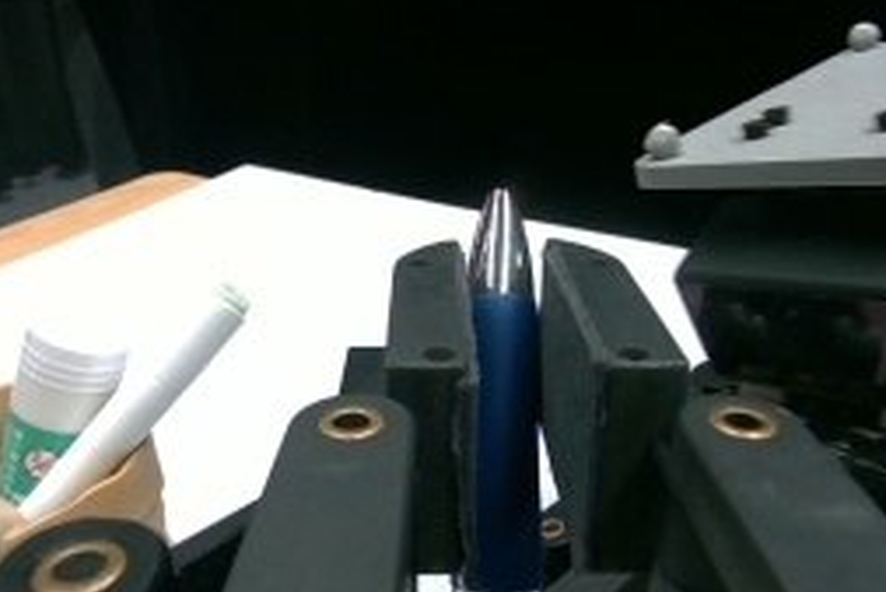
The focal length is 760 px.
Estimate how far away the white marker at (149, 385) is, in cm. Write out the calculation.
Physical size ≈ 7.2 cm
Endpoints: (34, 519), (234, 288)
Apparent size = √((234 − 34)² + (519 − 288)²) = 306 px
Depth = focal length × physical size ÷ apparent size = 760 × 7.2 ÷ 306 = 17.9 cm
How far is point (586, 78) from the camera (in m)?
0.822
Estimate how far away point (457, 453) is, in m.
0.082
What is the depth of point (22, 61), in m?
2.265
